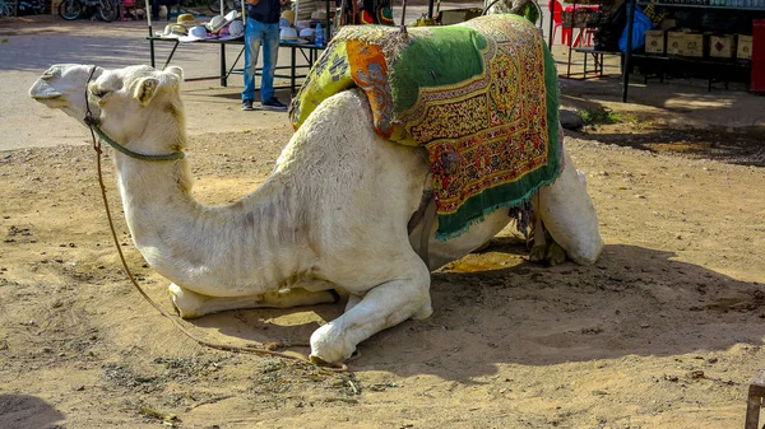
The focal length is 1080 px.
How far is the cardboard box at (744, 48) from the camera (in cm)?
1501.6
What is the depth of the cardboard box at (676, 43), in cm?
1582.0
